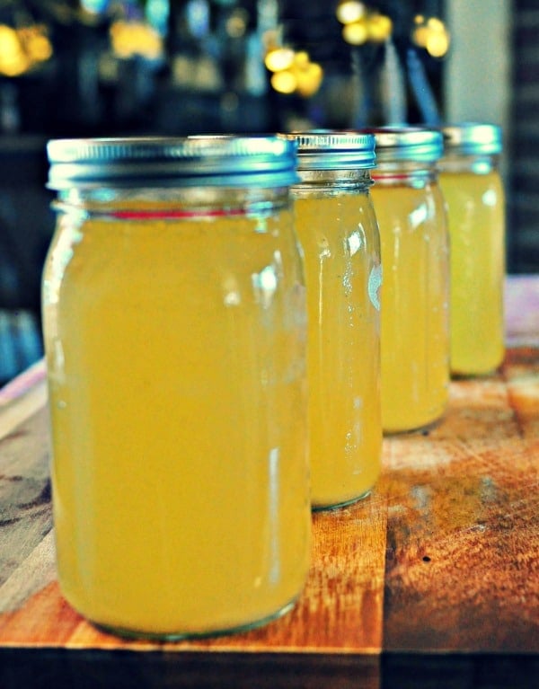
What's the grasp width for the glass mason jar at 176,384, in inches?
Around 3.6 in across.
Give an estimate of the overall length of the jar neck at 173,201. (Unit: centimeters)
Probably 8.4 cm.
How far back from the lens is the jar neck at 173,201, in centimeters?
52.4 cm from the camera.
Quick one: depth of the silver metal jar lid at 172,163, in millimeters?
517 mm, roughly.
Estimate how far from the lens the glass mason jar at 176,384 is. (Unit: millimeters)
Its depth is about 534 mm.
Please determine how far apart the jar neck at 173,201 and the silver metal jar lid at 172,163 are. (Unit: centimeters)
My estimate is 1.4 cm.
